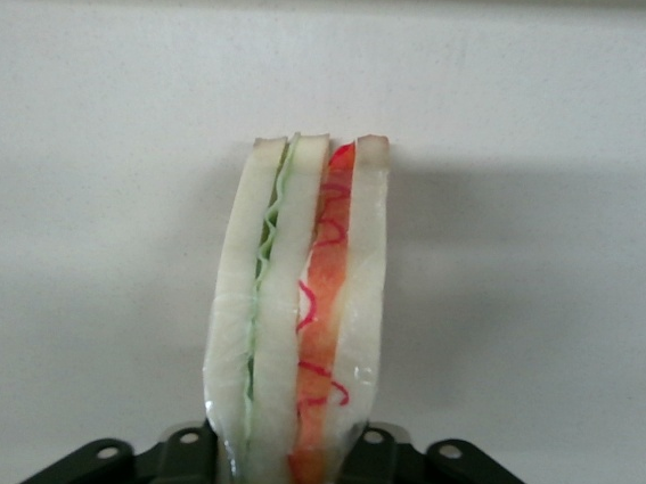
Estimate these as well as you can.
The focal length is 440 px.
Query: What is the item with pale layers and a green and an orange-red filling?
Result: It is a sandwich.
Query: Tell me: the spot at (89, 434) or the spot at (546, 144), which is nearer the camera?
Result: The spot at (546, 144).
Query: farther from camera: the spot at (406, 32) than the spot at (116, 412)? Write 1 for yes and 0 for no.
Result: 0
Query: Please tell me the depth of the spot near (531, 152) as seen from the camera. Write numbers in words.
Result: Seventeen centimetres.
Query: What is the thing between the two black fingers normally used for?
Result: It is normally eaten as a snack or light meal.
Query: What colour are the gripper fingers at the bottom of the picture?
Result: The gripper fingers are black.
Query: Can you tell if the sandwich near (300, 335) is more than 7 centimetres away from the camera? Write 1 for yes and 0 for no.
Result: 1
